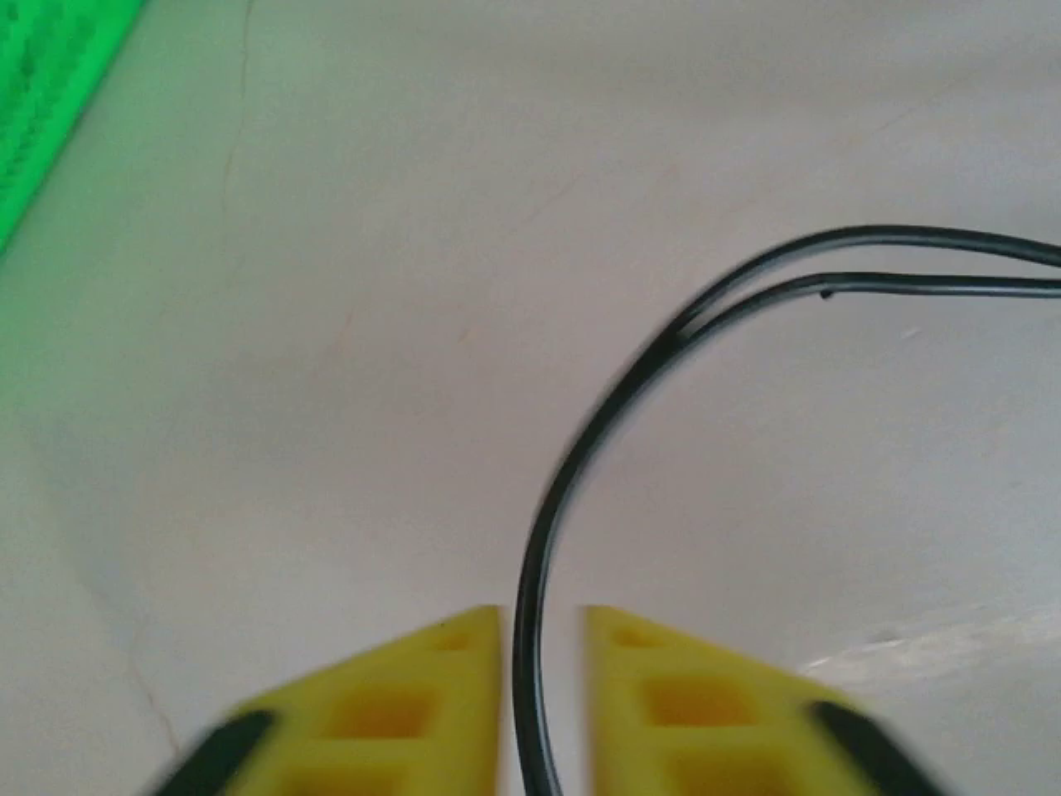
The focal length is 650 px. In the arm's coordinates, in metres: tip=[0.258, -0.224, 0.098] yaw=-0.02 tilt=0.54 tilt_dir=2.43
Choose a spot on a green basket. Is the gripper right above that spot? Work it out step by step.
Green basket: pixel (57, 42)
Going straight down, the gripper lands at: (675, 499)
Offset right in the image ≈ -0.193 m
Offset up in the image ≈ 0.137 m
Image right, in the arm's axes = (cos(yaw), sin(yaw)) = (cos(-0.02), sin(-0.02)) = (1.000, -0.020)
Image up, in the arm's axes = (-sin(yaw), cos(yaw)) = (0.020, 1.000)
Move = offset right * image right + offset up * image up = -0.193 * (1.000, -0.020) + 0.137 * (0.020, 1.000) = (-0.190, 0.141) m
New position = tip + move = (0.258, -0.224) + (-0.190, 0.141) = (0.068, -0.083) m
Distance to move = sqrt((-0.190)^2 + 0.141^2) = 0.237 m
Lined up (within 0.02 m)? 0.237 >= 0.02, so no
